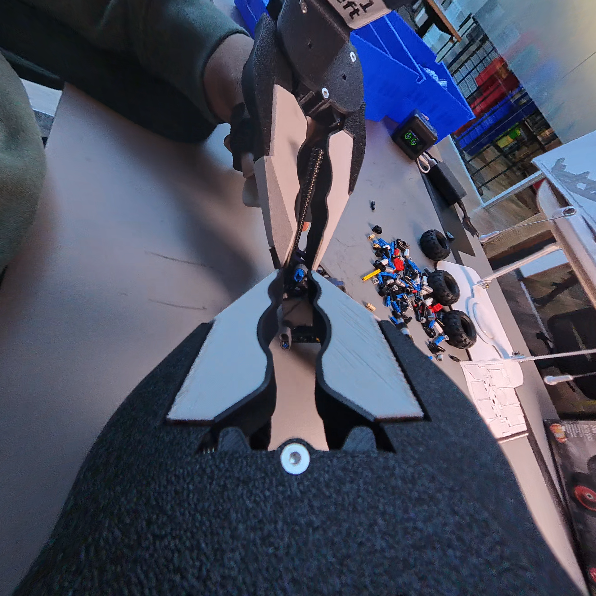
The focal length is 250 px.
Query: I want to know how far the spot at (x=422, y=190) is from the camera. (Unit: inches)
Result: Roughly 21.0 in
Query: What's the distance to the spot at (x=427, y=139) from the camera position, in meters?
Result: Roughly 0.530 m
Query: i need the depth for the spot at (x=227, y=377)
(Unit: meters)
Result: Roughly 0.074 m
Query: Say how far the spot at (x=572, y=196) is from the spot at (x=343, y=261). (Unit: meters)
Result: Roughly 0.310 m
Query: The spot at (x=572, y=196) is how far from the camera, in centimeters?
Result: Roughly 32.1 cm
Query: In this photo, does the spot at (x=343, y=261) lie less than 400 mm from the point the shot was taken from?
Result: Yes
